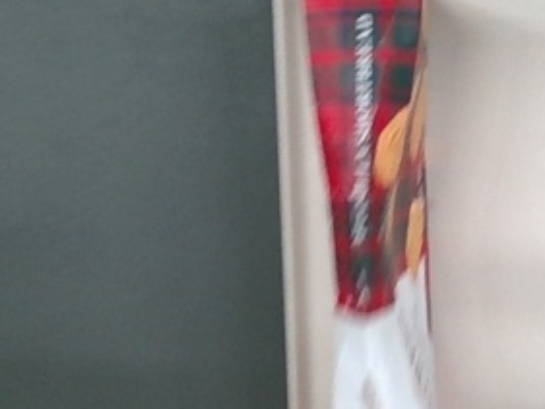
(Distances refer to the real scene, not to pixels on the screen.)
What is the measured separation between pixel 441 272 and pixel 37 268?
197 mm

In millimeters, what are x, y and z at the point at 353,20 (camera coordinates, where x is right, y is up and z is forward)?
(26, 58, 246)

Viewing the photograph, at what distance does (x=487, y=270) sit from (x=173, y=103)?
0.165 meters

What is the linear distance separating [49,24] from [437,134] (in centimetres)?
18.4

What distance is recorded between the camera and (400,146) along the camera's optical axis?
252 millimetres

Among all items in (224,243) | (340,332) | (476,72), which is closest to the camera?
(340,332)

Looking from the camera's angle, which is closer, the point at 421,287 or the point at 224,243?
the point at 421,287

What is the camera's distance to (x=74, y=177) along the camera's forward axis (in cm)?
37.0

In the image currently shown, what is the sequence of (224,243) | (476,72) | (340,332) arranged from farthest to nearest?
(224,243) > (476,72) > (340,332)

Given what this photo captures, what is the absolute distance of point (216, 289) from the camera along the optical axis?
1.202ft

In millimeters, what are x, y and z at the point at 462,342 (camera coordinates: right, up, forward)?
(91, -66, 349)

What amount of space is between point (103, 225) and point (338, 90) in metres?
0.165

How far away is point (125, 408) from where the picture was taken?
38.0 cm

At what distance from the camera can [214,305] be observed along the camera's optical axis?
36.7cm

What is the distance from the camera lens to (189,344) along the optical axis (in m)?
0.371

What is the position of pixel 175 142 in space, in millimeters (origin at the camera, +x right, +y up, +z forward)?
(-45, 28, 361)

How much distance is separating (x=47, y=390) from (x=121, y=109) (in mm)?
147

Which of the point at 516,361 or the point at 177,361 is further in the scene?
the point at 177,361

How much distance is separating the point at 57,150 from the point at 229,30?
10.0cm

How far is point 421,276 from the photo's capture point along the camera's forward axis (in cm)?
26.8

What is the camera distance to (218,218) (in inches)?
14.26

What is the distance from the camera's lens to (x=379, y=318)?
25.7 centimetres

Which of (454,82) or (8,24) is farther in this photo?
(8,24)
